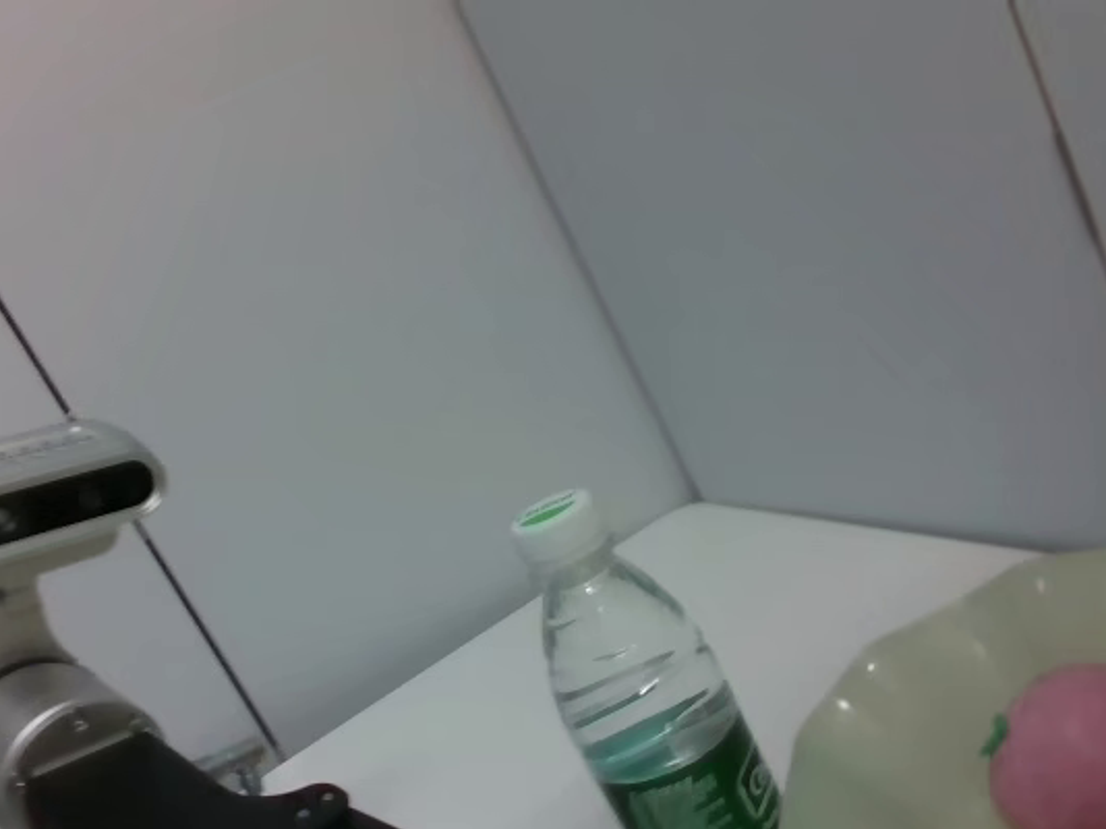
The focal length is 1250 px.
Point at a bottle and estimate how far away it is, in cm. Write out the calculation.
Position in the image: (647, 703)
Opposite edges: (587, 758), (728, 688)
Size in the image = √((728 − 587)² + (758 − 688)²) = 157 px
Physical size ≈ 5.6 cm
Depth = focal length × physical size ÷ size in the image = 1250 × 5.6 ÷ 157 = 44.6 cm
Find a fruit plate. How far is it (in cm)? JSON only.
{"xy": [889, 813], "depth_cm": 45.0}
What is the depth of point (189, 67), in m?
0.790
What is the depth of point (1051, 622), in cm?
48.4
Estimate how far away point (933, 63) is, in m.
0.522
